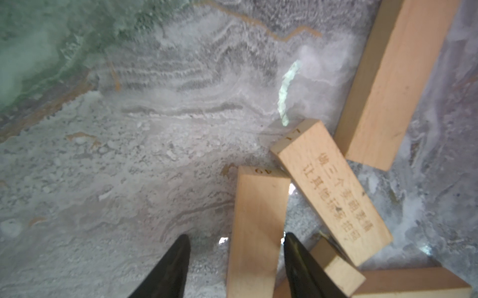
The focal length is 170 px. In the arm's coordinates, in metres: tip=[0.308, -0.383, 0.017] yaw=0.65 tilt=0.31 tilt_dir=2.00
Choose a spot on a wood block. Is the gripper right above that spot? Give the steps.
Wood block: pixel (263, 184)
Where the gripper would land: (237, 241)
Error right in the image ~ 0.012 m
Error up in the image ~ 0.036 m
Image right, in the arm's axes = (cos(yaw), sin(yaw)) = (cos(0.65), sin(0.65)) = (0.796, 0.605)
Image up, in the arm's axes = (-sin(yaw), cos(yaw)) = (-0.605, 0.796)
Move = error right * image right + error up * image up = 0.012 * (0.796, 0.605) + 0.036 * (-0.605, 0.796) = (-0.012, 0.036) m
New position = tip + move = (0.308, -0.383) + (-0.012, 0.036) = (0.296, -0.347) m
Distance to move = sqrt((-0.012)**2 + 0.036**2) = 0.038 m
Lined up (within 0.02 m)? 0.038 >= 0.02, so no
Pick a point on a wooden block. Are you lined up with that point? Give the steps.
Wooden block: pixel (409, 32)
Where the gripper would land: (237, 241)
Error right in the image ~ 0.073 m
Error up in the image ~ 0.098 m
Image right, in the arm's axes = (cos(yaw), sin(yaw)) = (cos(0.65), sin(0.65)) = (0.796, 0.605)
Image up, in the arm's axes = (-sin(yaw), cos(yaw)) = (-0.605, 0.796)
Move = error right * image right + error up * image up = 0.073 * (0.796, 0.605) + 0.098 * (-0.605, 0.796) = (-0.001, 0.122) m
New position = tip + move = (0.308, -0.383) + (-0.001, 0.122) = (0.307, -0.261) m
Distance to move = sqrt((-0.001)**2 + 0.122**2) = 0.122 m
Lined up (within 0.02 m)? 0.122 >= 0.02, so no
